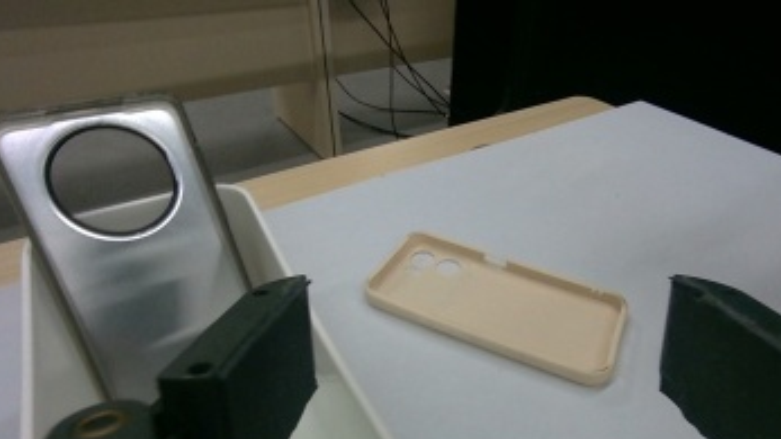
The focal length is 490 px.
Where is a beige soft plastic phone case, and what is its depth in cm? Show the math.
Pixel: (527, 314)
Edge pixels: (381, 269), (617, 344)
Apparent span = sqrt((617 - 381)**2 + (344 - 269)**2) = 248 px
Physical span ~ 16.8 cm
Distance = focal length * physical span / apparent span = 490 * 16.8 / 248 = 33.2 cm
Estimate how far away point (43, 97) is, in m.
1.279
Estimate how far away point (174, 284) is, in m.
0.238
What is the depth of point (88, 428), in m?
0.060
